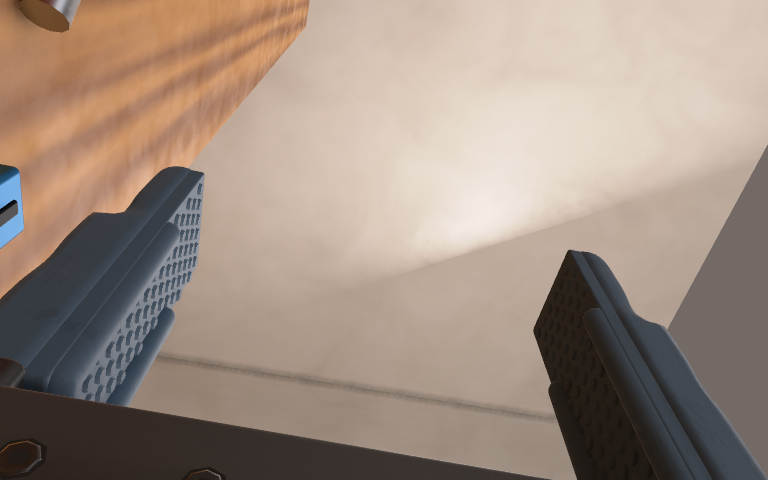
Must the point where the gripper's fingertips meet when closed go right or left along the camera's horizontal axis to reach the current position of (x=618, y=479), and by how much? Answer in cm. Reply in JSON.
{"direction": "right", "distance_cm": 4.5}

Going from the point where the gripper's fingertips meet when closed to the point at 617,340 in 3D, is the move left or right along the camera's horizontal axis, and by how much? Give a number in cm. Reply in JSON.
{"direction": "right", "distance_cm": 4.9}

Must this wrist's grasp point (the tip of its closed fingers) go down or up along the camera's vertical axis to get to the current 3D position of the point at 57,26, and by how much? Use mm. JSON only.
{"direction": "up", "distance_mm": 79}

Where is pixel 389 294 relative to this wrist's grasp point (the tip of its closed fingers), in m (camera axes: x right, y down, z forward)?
(0.026, 0.248, 2.506)

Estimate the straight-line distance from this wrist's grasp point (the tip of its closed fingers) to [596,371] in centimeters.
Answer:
6.1

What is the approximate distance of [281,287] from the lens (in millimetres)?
2636

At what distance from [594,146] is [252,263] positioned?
1547 millimetres

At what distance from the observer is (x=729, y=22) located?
2.12 meters

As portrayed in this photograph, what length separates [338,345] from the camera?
2.79 meters

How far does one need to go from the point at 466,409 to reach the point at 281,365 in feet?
3.18

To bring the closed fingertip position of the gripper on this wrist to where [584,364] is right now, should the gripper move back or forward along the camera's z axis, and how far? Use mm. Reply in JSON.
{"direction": "back", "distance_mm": 24}

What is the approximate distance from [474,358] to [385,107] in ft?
4.36

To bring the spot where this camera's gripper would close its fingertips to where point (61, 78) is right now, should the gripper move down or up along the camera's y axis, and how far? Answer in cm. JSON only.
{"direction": "up", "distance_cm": 7.0}

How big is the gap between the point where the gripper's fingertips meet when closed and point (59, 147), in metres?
0.17

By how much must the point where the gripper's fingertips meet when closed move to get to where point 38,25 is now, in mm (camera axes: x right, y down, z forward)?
(-121, -80, 49)

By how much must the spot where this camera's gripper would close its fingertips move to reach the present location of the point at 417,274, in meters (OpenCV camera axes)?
(0.153, 0.153, 2.457)

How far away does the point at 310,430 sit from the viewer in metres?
2.60

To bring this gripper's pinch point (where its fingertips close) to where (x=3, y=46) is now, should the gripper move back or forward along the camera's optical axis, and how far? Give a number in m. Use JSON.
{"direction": "forward", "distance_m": 0.037}

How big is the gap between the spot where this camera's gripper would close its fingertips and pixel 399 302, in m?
2.54

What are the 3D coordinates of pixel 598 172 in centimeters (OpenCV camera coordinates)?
(89.5, -28.2, 239.1)
